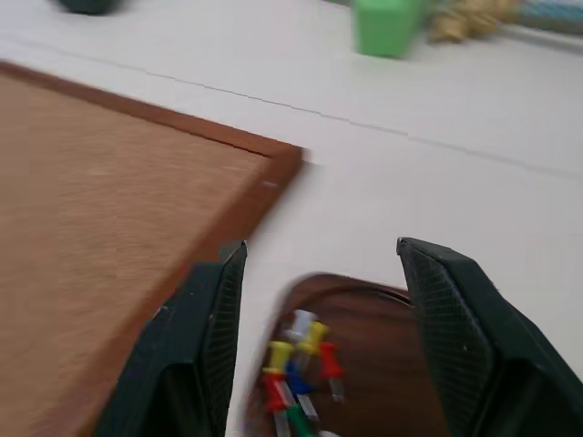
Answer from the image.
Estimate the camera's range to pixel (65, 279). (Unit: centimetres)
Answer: 17.8 centimetres
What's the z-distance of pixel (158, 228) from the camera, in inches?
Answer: 7.9 inches
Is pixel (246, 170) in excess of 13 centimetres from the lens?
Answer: yes
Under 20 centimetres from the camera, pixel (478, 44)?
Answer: no
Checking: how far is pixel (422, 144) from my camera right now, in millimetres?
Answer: 275 millimetres
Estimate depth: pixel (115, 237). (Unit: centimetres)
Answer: 19.6 centimetres
